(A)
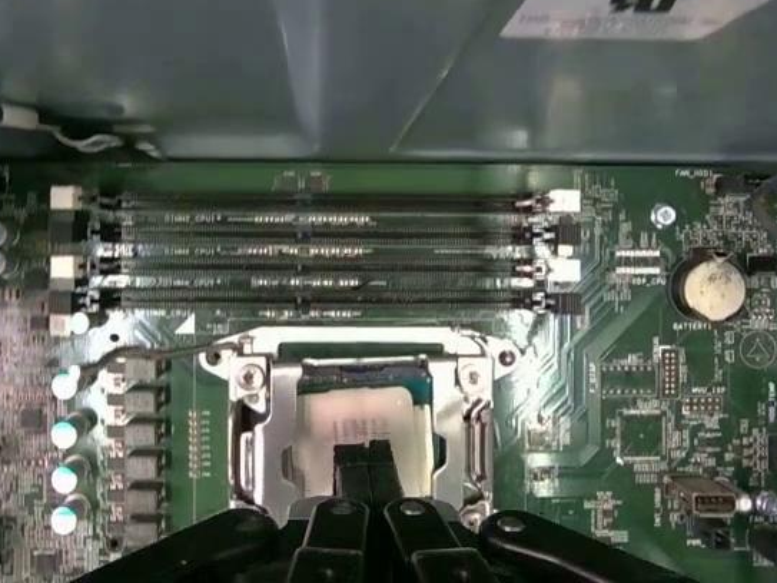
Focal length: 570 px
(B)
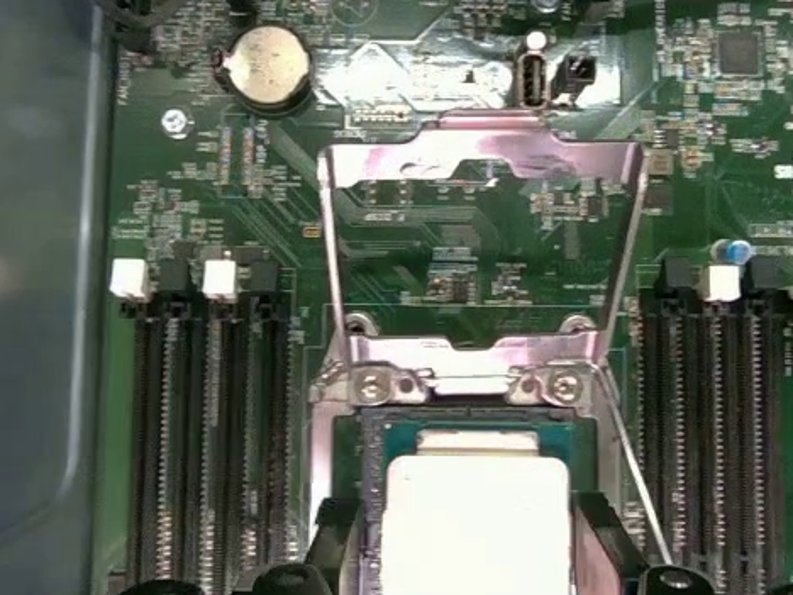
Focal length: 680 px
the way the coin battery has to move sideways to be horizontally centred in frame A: left.
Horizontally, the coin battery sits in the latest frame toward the left.
